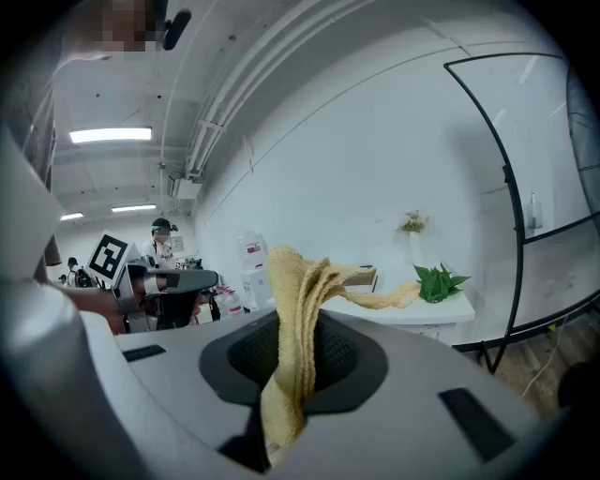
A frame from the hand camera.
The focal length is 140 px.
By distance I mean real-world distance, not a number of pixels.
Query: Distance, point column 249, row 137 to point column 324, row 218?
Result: around 171 cm
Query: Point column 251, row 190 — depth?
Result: around 186 cm
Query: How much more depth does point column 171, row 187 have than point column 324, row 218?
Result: around 143 cm
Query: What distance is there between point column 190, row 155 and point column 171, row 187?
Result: around 119 cm
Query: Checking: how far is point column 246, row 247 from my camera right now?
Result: around 162 cm
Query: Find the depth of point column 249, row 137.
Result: around 176 cm
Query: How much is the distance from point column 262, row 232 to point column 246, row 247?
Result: around 30 cm
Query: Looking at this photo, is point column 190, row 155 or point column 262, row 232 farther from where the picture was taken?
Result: point column 190, row 155
